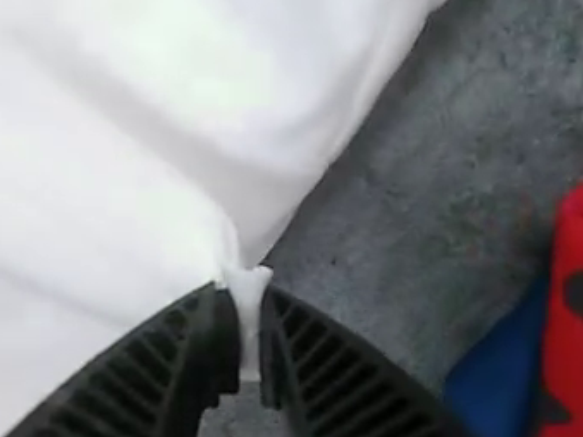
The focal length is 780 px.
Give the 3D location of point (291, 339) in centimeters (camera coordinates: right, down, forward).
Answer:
(0.0, 1.8, 11.8)

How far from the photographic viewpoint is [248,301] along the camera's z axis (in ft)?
0.425

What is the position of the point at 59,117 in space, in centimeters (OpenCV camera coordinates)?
(-4.3, -1.9, 14.4)

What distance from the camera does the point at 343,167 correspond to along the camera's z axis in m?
0.158

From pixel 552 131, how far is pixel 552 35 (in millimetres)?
19

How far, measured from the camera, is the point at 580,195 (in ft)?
0.423

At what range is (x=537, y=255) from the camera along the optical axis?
165mm

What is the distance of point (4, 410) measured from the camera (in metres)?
0.165

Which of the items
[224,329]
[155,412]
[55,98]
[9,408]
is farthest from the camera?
[9,408]

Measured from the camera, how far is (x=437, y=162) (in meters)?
0.158

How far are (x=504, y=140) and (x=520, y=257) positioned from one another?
2.6cm

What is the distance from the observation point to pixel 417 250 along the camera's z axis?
16.4cm

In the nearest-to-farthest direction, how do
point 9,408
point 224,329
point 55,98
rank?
point 224,329 < point 55,98 < point 9,408

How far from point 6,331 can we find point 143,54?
2.51 inches

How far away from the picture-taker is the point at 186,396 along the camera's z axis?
0.357 ft

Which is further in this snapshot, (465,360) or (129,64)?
(465,360)

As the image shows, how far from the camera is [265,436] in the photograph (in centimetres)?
17.7

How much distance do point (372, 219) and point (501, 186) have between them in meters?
0.027

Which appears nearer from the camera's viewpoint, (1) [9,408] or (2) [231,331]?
(2) [231,331]

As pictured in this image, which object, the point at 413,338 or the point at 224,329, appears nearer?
the point at 224,329

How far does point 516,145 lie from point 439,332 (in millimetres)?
44

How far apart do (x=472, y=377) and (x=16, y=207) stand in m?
0.095

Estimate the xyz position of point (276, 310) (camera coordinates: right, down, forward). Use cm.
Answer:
(-0.2, 1.5, 12.5)
